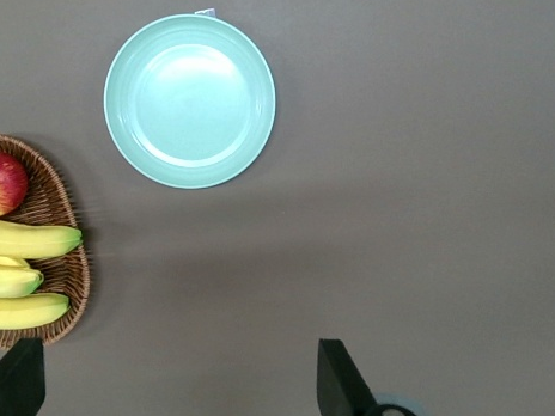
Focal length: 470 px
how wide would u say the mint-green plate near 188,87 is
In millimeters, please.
195 millimeters
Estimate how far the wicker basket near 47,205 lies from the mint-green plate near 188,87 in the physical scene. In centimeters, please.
22.2 centimeters
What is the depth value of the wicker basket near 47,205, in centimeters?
56.3 centimeters
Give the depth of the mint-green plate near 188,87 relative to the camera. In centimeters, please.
54.5 centimeters
